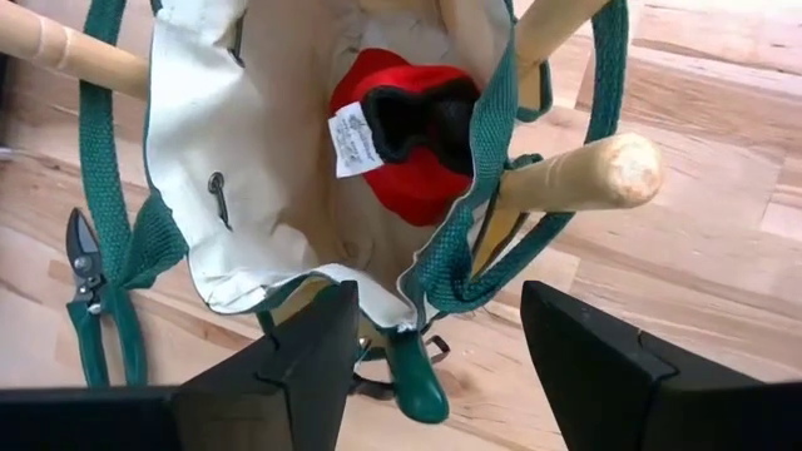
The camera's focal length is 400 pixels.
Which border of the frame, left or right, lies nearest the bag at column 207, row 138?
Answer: left
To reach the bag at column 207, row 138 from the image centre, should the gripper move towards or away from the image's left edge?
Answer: towards
